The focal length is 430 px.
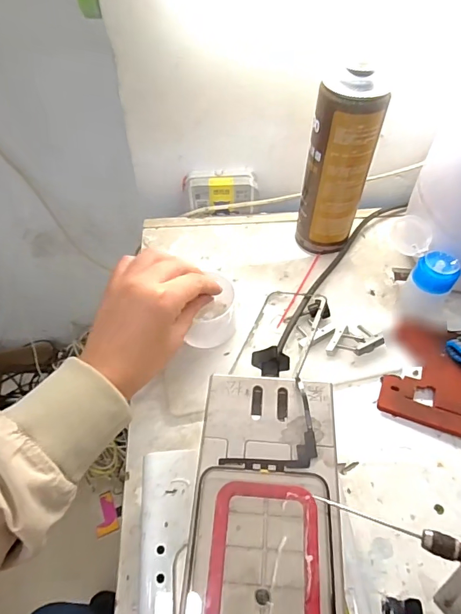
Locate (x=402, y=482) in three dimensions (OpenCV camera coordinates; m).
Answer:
(0.148, 0.152, 0.370)

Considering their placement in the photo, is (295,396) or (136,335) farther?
(136,335)

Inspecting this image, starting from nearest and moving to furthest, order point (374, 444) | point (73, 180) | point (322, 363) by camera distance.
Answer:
point (374, 444) < point (322, 363) < point (73, 180)

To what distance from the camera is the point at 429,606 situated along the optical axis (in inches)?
12.51

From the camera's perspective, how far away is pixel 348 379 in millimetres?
427

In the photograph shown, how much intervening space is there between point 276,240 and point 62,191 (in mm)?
426

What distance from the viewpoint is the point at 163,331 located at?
0.340 m

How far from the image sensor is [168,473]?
29.2cm

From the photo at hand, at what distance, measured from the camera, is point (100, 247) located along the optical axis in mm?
826

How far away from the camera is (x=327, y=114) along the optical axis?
1.287 ft

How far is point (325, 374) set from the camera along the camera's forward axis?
1.394 ft

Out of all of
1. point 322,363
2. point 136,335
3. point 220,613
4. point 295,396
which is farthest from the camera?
point 322,363

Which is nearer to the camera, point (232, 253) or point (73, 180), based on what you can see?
point (232, 253)

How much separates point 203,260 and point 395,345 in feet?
0.779

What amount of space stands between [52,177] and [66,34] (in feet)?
0.715

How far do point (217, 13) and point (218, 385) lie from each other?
1.268ft

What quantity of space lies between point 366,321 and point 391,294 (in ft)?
0.186

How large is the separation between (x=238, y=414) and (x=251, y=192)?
35.3cm

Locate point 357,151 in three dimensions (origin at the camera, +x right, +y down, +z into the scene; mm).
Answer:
(122, -150, 411)

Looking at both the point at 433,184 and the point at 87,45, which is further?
the point at 87,45

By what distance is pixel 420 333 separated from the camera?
1.484ft

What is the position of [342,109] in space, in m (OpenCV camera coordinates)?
(0.100, -0.175, 0.381)

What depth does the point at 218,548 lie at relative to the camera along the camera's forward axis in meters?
0.209
